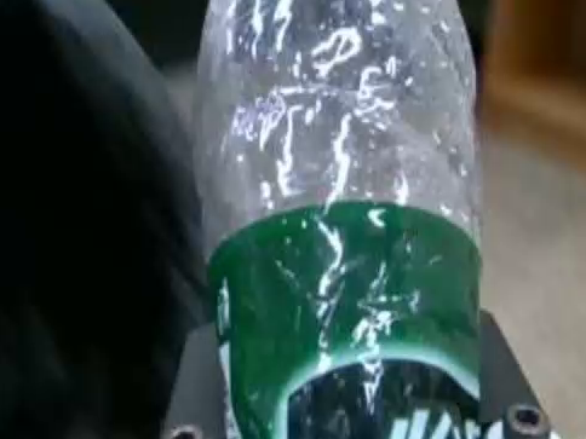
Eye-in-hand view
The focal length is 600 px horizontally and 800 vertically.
Q1. camera to the surface at x=505, y=184 distance pls
Tell me briefly.
A1. Close to 924 mm.

Q2. camera to the surface at x=513, y=59 distance pls
Tell me briefly.
A2. Close to 1133 mm.

Q3. camera to the surface at x=521, y=90 distance pls
Tell me briefly.
A3. Close to 1074 mm.

Q4. camera to the surface at x=523, y=329 distance pls
Tell me briefly.
A4. Close to 684 mm.

